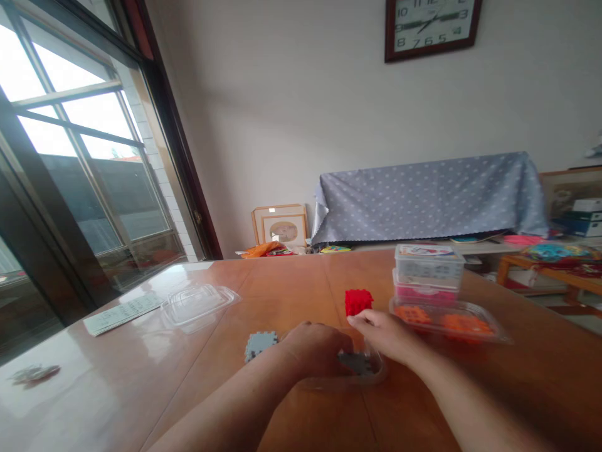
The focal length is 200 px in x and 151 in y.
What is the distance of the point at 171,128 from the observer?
1296 mm

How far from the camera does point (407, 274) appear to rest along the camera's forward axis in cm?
46.4

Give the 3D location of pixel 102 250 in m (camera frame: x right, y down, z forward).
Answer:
(-2.169, 0.349, 2.002)

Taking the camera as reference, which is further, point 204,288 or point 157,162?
point 157,162

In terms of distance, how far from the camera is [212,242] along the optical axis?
165.7 centimetres

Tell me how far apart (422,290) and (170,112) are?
71.44 inches

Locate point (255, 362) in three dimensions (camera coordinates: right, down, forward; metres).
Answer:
(-0.058, 0.230, 0.240)

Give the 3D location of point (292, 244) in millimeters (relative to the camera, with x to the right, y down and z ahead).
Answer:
(-83, 212, 1728)

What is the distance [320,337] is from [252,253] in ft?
4.52

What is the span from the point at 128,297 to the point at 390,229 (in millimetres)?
1651

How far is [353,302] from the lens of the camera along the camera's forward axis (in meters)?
0.44

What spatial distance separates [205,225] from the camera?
161.2 cm

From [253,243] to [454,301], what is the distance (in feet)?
5.47

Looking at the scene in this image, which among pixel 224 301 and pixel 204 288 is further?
pixel 204 288

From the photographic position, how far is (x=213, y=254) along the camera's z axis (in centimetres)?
169.3

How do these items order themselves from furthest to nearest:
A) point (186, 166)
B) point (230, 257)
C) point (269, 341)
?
point (230, 257) > point (186, 166) > point (269, 341)

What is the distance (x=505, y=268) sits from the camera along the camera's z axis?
4.621ft

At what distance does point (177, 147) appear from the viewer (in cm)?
133.9

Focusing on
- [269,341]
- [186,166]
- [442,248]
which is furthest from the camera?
[186,166]

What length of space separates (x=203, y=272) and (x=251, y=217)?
3.463 feet

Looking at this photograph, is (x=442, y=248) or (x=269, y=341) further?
(x=442, y=248)

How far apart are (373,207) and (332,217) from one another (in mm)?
304

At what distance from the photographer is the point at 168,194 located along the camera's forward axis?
1521 millimetres
